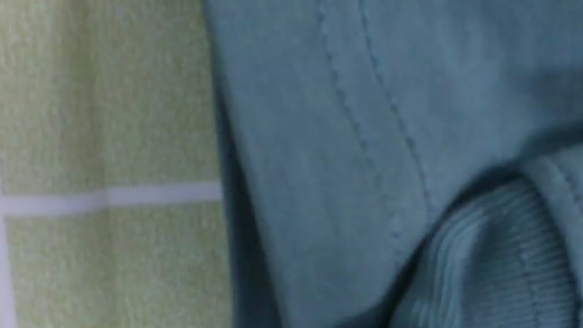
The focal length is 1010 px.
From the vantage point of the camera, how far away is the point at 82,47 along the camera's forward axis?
0.131m

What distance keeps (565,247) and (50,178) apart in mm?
68

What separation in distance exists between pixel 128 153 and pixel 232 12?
2.6 cm

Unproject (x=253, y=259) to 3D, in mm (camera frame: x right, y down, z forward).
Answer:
(-5, 12, 130)

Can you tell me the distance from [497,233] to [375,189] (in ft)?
0.062

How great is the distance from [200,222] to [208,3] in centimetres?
3.1

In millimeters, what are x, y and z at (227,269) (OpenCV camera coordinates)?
(-9, 14, 138)

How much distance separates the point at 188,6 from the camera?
131mm

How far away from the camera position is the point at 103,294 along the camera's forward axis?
0.454 feet

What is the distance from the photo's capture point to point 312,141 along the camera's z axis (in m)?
0.123

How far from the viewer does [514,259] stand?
0.434 feet

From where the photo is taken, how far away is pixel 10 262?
0.137 metres

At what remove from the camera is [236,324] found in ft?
0.444

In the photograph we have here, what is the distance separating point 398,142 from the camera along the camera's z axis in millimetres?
128

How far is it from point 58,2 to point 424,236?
5.5cm

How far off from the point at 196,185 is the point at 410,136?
3.0 cm

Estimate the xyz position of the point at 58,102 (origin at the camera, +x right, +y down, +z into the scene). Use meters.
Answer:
(-0.030, -0.008, 0.132)

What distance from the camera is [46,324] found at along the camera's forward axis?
13.9 cm
